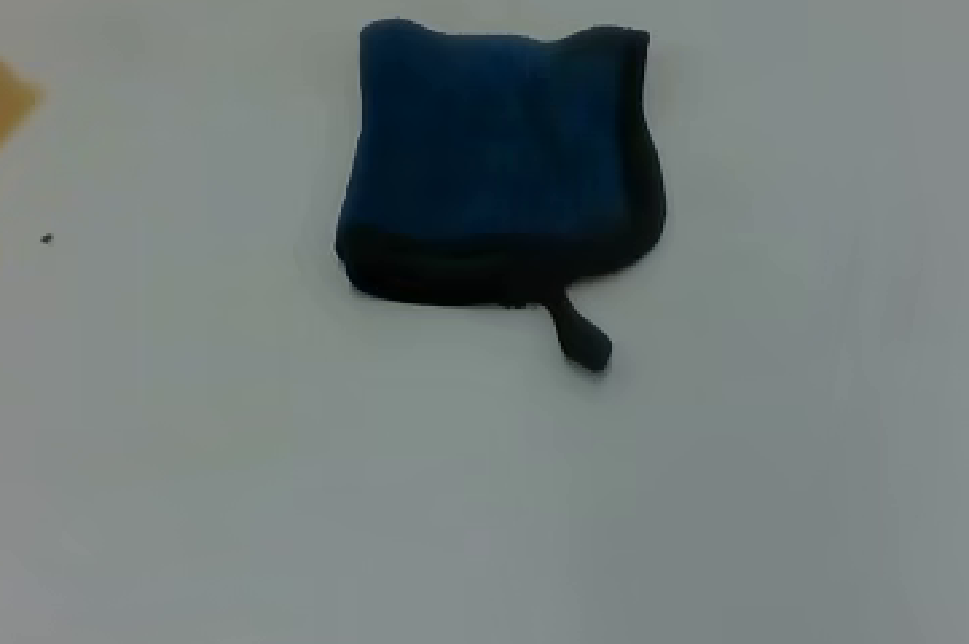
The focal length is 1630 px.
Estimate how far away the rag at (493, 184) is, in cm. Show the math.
Actual span ~ 11.3 cm
Endpoints: (352, 167), (663, 206)
Span in pixels = sqrt((663 - 352)**2 + (206 - 167)**2) = 313 px
Depth = focal length * actual span / span in pixels = 1630 * 11.3 / 313 = 58.8 cm
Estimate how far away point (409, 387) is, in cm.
55.3
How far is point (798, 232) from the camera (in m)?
0.582
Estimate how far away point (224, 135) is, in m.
0.619
